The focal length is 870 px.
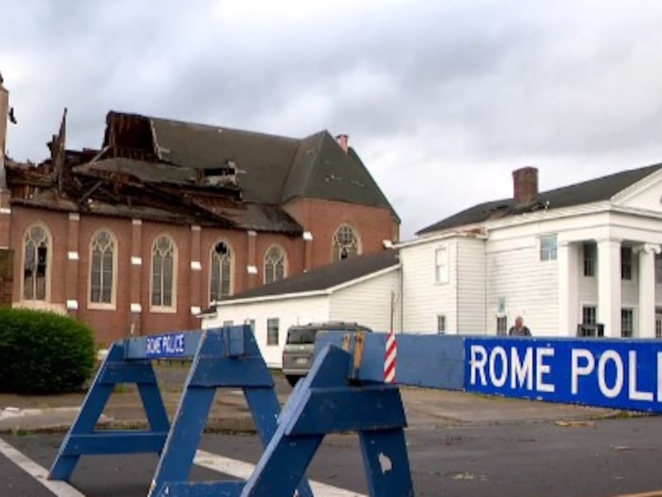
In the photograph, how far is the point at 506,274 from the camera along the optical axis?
109 feet

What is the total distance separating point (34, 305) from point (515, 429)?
3470 centimetres

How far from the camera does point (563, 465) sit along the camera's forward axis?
10.1 metres

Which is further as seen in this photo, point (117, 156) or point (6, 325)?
point (117, 156)

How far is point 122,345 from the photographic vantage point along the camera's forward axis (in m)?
8.37

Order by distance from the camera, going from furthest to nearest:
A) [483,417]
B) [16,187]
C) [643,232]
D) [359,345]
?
1. [16,187]
2. [643,232]
3. [483,417]
4. [359,345]

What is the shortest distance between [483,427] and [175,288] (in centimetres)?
3556

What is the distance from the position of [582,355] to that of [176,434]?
11.1 ft

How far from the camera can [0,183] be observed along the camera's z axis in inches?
1793

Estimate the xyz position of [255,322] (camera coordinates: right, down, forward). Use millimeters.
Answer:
(-3343, 3266, 38229)

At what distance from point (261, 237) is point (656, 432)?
39658 millimetres

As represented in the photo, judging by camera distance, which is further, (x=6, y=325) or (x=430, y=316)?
(x=430, y=316)

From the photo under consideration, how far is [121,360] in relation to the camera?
8.34 meters

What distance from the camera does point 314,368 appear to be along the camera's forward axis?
430 centimetres

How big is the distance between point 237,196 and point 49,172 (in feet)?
38.3

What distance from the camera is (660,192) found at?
32666mm

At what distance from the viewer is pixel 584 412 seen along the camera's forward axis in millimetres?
18994

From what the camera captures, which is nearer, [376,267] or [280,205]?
[376,267]

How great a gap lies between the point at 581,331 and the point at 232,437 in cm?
1558

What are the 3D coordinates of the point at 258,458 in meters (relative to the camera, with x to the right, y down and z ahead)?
(-0.85, 2.45, 10.12)

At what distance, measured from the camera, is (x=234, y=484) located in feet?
21.4

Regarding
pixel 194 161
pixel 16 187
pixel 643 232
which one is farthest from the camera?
pixel 194 161

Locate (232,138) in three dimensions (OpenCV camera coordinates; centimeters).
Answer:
(-706, -782, 6177)
